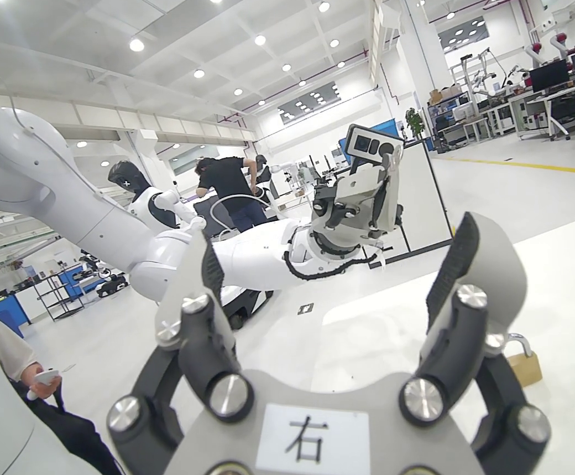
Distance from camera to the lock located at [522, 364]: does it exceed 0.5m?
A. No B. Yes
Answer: A.
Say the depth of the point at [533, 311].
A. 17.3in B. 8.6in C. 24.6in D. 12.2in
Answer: D.
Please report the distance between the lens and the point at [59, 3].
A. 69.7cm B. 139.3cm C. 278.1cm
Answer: C.
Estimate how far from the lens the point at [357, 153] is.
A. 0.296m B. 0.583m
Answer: A.
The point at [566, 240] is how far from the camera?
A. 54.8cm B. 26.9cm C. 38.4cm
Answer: C.
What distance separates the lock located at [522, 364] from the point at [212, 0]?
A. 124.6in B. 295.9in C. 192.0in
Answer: C.
